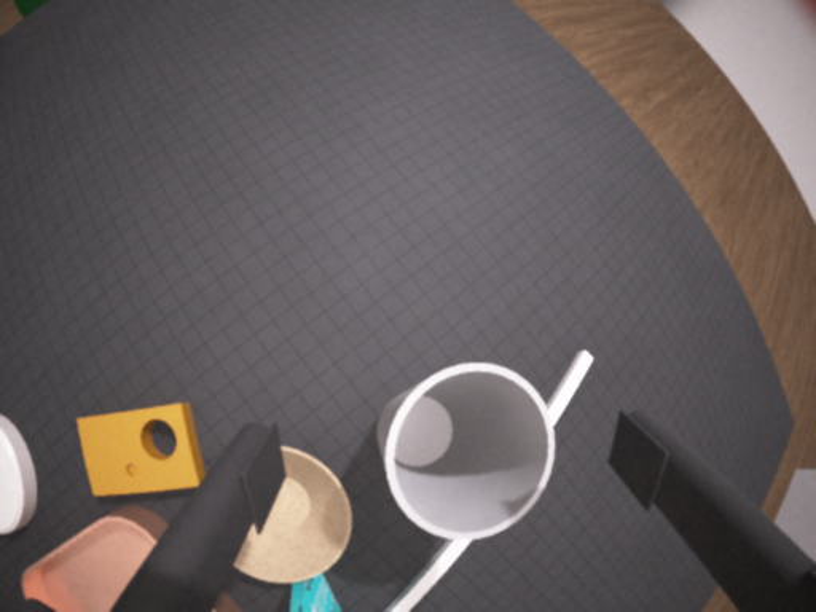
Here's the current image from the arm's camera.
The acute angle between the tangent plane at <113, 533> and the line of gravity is 90°.
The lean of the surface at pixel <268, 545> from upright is 40°.
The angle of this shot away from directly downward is 18°.
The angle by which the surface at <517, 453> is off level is 83°.
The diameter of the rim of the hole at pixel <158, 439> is 2.4 centimeters.
